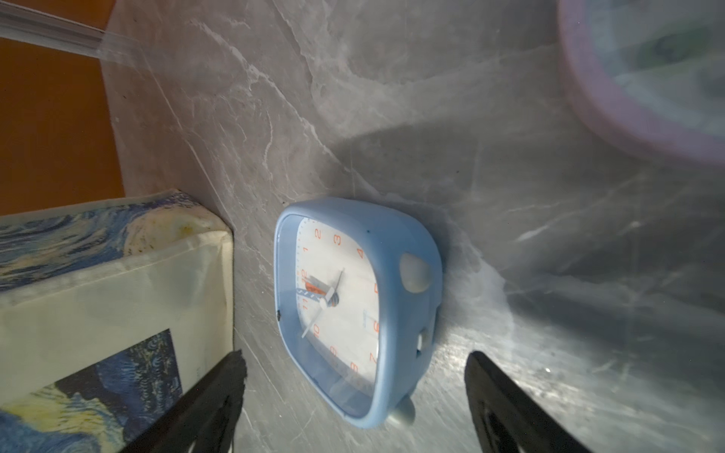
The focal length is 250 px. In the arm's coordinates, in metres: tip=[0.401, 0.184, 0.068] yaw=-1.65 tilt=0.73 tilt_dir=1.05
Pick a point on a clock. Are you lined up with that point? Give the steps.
Clock: at (352, 309)
Spot straight below the gripper: (420, 308)
Offset right in the picture ≈ -0.019 m
Offset up in the picture ≈ 0.008 m
Picture right, in the arm's axes = (cos(yaw), sin(yaw)) = (cos(-1.65), sin(-1.65)) = (-0.079, -0.997)
Picture up, in the arm's axes = (-sin(yaw), cos(yaw)) = (0.997, -0.079)
Move = offset right × picture right + offset up × picture up = -0.019 × (-0.079, -0.997) + 0.008 × (0.997, -0.079) = (0.009, 0.018) m
New position = tip + move = (0.401, 0.184) + (0.009, 0.018) = (0.410, 0.202) m
Distance to move = √(0.009² + 0.018²) = 0.02012 m
Lined up (within 0.02 m)? 0.02012 ≥ 0.02, so no
